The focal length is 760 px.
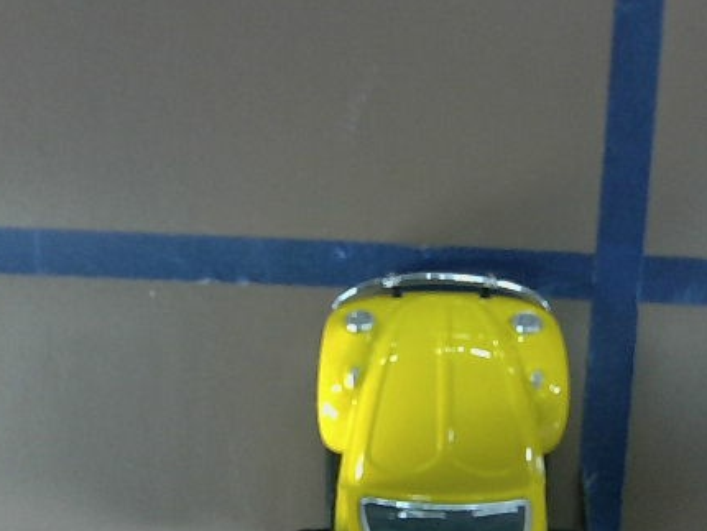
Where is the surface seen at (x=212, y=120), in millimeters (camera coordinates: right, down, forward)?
(-29, -30, 160)

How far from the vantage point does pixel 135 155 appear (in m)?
0.161

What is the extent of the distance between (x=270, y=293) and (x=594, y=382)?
7.1 centimetres

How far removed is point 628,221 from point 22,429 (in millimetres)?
137

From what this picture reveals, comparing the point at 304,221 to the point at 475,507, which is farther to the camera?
the point at 304,221

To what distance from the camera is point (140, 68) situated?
160mm

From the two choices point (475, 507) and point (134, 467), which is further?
point (134, 467)

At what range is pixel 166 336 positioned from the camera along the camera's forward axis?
16.4cm

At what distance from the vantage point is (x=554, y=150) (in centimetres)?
15.6

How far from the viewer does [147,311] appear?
0.164 metres

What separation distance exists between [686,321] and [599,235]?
0.026 m

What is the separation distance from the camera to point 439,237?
6.26 inches

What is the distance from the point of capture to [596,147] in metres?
0.156

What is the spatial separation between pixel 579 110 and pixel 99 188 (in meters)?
0.100

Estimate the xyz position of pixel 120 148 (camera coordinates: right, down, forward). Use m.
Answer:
(-0.048, -0.024, 0.161)

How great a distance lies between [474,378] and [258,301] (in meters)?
0.052

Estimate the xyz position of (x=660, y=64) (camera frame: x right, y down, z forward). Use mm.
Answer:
(62, -40, 154)

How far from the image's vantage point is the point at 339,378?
13.8cm

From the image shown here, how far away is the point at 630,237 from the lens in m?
0.157
